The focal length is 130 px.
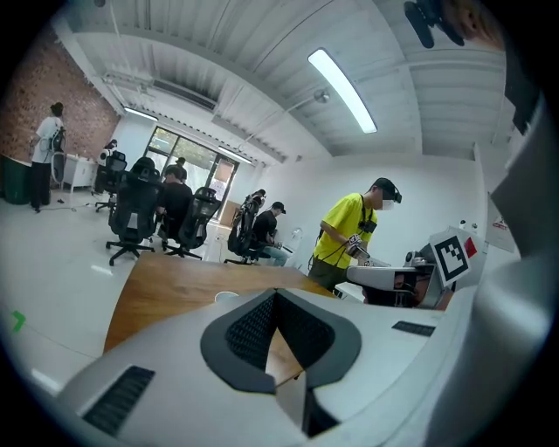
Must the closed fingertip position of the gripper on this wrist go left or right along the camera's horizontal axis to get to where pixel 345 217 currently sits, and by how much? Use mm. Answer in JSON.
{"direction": "right", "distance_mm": 524}

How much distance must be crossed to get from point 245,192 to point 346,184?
3907mm

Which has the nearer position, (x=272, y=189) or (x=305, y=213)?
(x=305, y=213)

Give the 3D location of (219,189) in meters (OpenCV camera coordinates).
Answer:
(-2.199, -1.163, 4.826)

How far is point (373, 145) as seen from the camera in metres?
1.958

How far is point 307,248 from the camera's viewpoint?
8.432 feet

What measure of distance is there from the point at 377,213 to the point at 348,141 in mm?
1540

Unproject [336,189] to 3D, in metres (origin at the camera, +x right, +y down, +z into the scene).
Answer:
(1.196, -0.591, 2.433)

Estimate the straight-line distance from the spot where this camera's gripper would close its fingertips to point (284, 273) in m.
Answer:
0.798

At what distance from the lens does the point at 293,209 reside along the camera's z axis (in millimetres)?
3197

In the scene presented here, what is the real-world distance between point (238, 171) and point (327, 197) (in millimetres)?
3769

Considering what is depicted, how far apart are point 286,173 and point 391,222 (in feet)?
9.886

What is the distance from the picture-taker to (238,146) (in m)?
4.199

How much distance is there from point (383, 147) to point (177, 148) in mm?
5865

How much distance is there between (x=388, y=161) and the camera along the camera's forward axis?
1.744 meters

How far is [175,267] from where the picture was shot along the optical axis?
1.489 ft

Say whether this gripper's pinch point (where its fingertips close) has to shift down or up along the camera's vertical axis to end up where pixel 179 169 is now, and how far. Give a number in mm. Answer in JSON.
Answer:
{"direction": "up", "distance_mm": 703}

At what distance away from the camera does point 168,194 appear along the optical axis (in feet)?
4.261

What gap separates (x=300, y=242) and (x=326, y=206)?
2.997 feet

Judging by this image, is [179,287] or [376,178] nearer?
[179,287]

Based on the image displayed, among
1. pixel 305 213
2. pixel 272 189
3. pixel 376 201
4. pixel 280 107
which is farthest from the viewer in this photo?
pixel 272 189

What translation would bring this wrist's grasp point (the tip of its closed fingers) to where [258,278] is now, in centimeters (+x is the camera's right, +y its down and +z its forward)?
(-10.4, 26.1, 54.6)

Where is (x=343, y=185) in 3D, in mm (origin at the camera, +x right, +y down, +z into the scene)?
(1301, -661, 2331)

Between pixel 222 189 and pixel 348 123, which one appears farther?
pixel 222 189

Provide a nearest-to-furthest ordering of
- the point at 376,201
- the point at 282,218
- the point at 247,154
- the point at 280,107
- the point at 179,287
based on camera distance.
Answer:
the point at 179,287 < the point at 376,201 < the point at 280,107 < the point at 282,218 < the point at 247,154

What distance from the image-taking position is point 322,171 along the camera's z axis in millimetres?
2822

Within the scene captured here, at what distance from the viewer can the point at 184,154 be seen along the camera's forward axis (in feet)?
12.693
